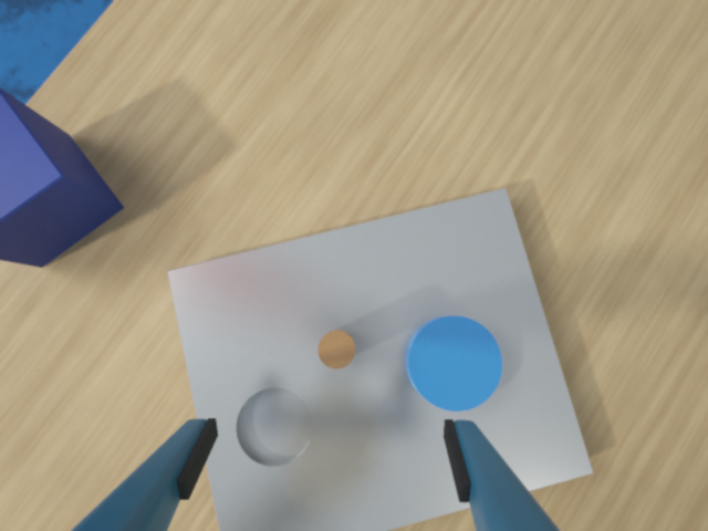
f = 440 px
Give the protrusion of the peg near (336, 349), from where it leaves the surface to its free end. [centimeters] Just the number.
3

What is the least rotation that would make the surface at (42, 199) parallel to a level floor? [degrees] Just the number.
89

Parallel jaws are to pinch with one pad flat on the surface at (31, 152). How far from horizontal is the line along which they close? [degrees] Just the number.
90

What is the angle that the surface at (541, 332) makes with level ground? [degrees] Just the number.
0

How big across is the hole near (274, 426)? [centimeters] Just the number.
3

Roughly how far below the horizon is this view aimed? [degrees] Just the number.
82

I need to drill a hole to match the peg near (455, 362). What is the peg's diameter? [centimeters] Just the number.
4

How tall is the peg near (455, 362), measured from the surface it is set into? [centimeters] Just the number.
1

